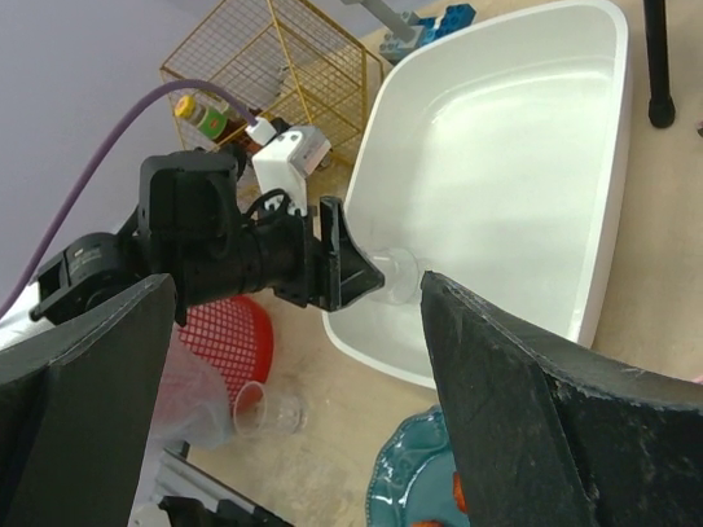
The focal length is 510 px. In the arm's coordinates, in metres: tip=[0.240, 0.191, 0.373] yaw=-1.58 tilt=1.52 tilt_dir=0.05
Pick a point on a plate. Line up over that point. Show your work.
Plate: at (411, 484)
Going straight down, the gripper lands: right of the picture
Offset right in the picture ≈ -0.236 m
Offset up in the picture ≈ 0.005 m
Picture right, in the arm's axes = (cos(yaw), sin(yaw)) = (cos(-1.58), sin(-1.58)) = (-0.009, -1.000)
Picture up, in the arm's axes = (-sin(yaw), cos(yaw)) = (1.000, -0.009)
Move = offset right × picture right + offset up × picture up = -0.236 × (-0.009, -1.000) + 0.005 × (1.000, -0.009) = (0.007, 0.236) m
Target = tip + move = (0.240, 0.191) + (0.007, 0.236) = (0.247, 0.427) m
Distance to move = √(0.007² + 0.236²) = 0.236 m
Already lined up (within 0.02 m)? 0.236 ≥ 0.02, so no
